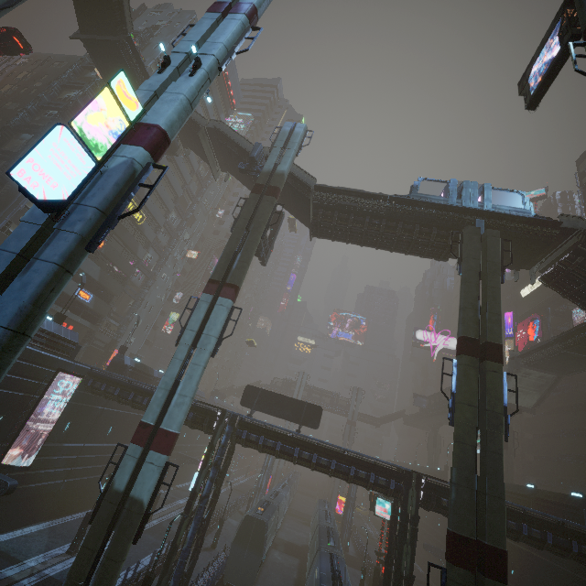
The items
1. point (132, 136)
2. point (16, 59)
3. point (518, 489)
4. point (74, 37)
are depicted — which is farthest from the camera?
point (16, 59)

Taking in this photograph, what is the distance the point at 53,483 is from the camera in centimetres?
2384

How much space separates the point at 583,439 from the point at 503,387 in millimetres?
33506

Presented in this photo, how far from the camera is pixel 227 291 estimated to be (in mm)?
18828

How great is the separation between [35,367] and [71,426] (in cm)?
744

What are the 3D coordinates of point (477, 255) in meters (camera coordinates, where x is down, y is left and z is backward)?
(-2.39, -11.62, -18.45)

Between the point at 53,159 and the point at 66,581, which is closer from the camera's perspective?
the point at 53,159

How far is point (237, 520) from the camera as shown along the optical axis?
3950 cm

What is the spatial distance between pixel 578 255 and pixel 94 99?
2865 cm

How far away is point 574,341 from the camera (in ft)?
87.5

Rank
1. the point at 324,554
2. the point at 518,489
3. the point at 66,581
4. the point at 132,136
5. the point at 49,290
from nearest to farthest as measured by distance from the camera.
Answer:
the point at 49,290 → the point at 132,136 → the point at 66,581 → the point at 324,554 → the point at 518,489

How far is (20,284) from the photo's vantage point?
7.04 metres

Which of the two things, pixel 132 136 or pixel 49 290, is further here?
pixel 132 136

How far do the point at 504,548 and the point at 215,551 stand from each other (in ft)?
90.4

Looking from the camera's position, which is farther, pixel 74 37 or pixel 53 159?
pixel 74 37

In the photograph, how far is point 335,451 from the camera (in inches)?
808

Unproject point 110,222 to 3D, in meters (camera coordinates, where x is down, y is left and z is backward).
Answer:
(-1.97, 5.06, -8.12)

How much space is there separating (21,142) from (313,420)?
41234 millimetres

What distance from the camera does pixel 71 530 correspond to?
79.0 feet

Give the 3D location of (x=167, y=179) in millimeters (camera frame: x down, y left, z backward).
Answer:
(-16644, 18530, -43125)

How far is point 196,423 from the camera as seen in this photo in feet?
73.9

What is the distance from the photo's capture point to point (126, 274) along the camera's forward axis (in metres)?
39.3

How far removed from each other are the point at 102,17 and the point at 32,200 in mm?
31251
